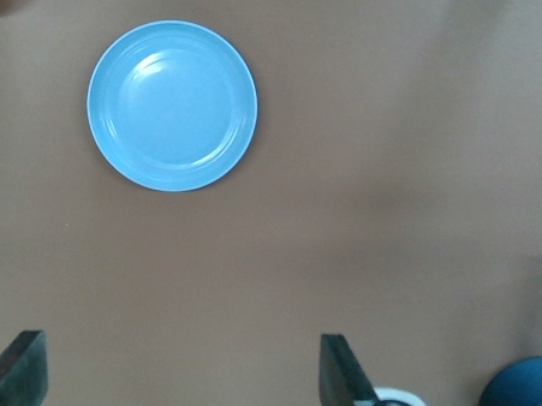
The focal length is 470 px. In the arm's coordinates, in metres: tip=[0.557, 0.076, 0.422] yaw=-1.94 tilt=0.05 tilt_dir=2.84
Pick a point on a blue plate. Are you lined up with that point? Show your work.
Blue plate: pixel (171, 95)
Spot straight below the gripper: (204, 170)
Offset right in the image: about -0.039 m
Offset up in the image: about 0.090 m
Image right, in the arm's axes = (cos(yaw), sin(yaw)) = (cos(-1.94), sin(-1.94)) = (-0.361, -0.933)
Image up, in the arm's axes = (-sin(yaw), cos(yaw)) = (0.933, -0.361)
Move = offset right * image right + offset up * image up = -0.039 * (-0.361, -0.933) + 0.090 * (0.933, -0.361) = (0.098, 0.004) m
New position = tip + move = (0.557, 0.076) + (0.098, 0.004) = (0.655, 0.080) m
Distance to move = sqrt(0.098^2 + 0.004^2) = 0.098 m
Lined up (within 0.02 m)? 0.098 >= 0.02, so no
